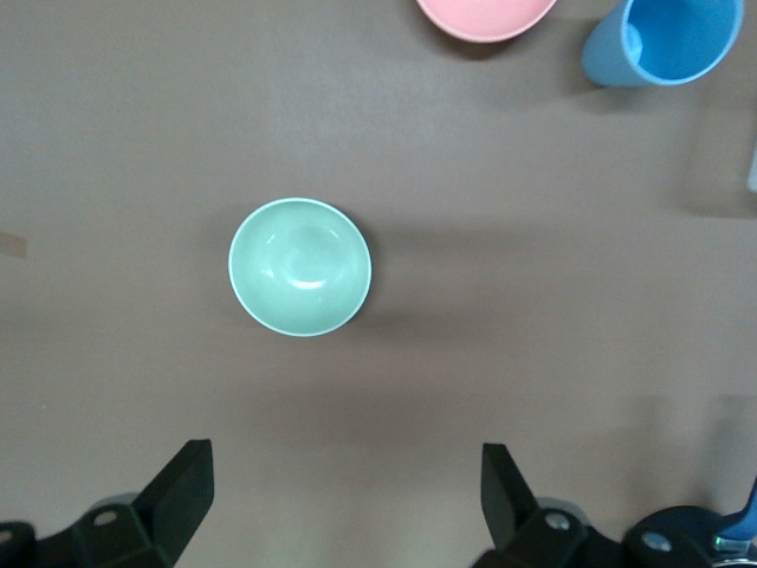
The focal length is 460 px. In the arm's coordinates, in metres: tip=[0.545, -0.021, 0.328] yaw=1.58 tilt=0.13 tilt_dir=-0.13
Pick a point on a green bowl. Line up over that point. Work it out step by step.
Green bowl: at (298, 255)
Going straight down, the gripper lands at: (372, 273)
Gap right in the picture ~ -0.078 m
Gap up in the picture ~ 0.014 m
Picture right, in the arm's axes = (cos(yaw), sin(yaw)) = (cos(1.58), sin(1.58)) = (-0.009, 1.000)
Picture up, in the arm's axes = (-sin(yaw), cos(yaw)) = (-1.000, -0.009)
Move = gap right * picture right + gap up * picture up = -0.078 * (-0.009, 1.000) + 0.014 * (-1.000, -0.009) = (-0.013, -0.078) m
New position = tip + move = (0.545, -0.021) + (-0.013, -0.078) = (0.532, -0.099) m
Length of the move = sqrt((-0.013)**2 + (-0.078)**2) = 0.079 m
Lined up before the move (within 0.02 m)? 0.079 >= 0.02, so no
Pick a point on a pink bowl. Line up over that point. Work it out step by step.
Pink bowl: at (471, 20)
Going straight down, the gripper lands at: (372, 273)
Gap right in the picture ~ 0.092 m
Gap up in the picture ~ 0.226 m
Picture right, in the arm's axes = (cos(yaw), sin(yaw)) = (cos(1.58), sin(1.58)) = (-0.009, 1.000)
Picture up, in the arm's axes = (-sin(yaw), cos(yaw)) = (-1.000, -0.009)
Move = gap right * picture right + gap up * picture up = 0.092 * (-0.009, 1.000) + 0.226 * (-1.000, -0.009) = (-0.227, 0.090) m
New position = tip + move = (0.545, -0.021) + (-0.227, 0.090) = (0.318, 0.069) m
Length of the move = sqrt((-0.227)**2 + 0.090**2) = 0.244 m
Lined up before the move (within 0.02 m)? 0.244 >= 0.02, so no
